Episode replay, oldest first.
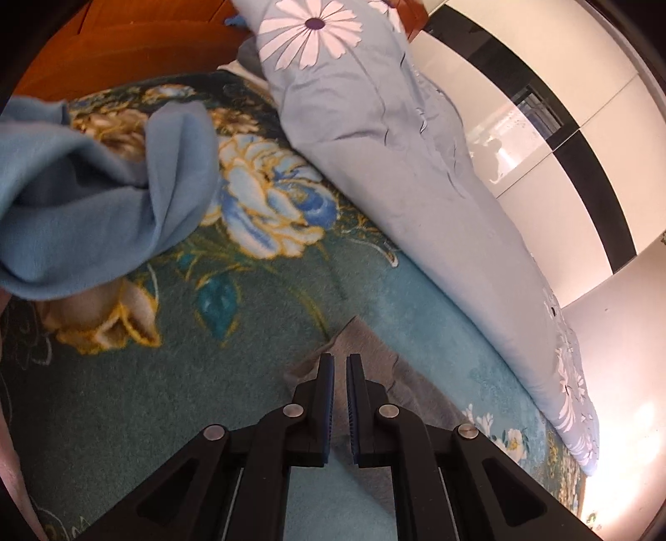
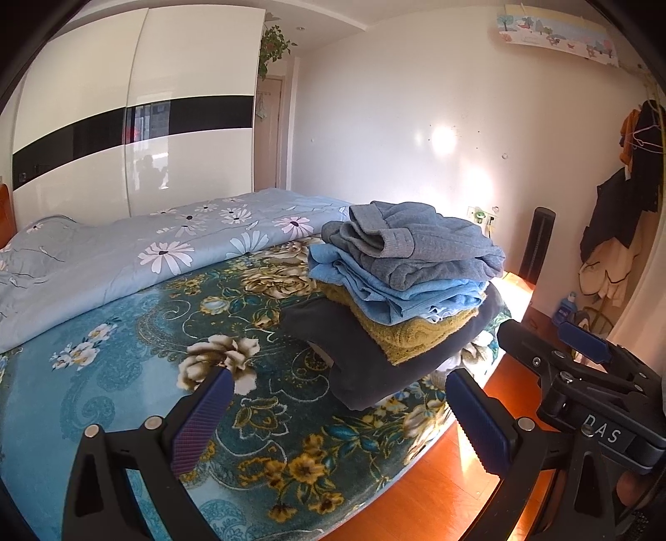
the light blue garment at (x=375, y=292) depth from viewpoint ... 289 mm
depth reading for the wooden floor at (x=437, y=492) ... 542 mm
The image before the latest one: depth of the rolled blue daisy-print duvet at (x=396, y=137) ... 379 mm
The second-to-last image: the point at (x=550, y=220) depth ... 1169 mm
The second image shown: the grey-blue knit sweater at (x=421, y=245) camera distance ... 275 mm
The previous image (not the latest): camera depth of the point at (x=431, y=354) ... 282 mm
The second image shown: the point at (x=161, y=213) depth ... 1225 mm
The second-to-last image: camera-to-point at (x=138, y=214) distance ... 119 mm
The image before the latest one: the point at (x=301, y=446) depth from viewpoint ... 63 mm
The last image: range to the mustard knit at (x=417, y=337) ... 298 mm
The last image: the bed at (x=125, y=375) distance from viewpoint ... 335 mm
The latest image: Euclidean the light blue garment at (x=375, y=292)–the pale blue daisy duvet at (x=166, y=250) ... 721 mm
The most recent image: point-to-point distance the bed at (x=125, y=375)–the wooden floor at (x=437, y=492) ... 841 mm
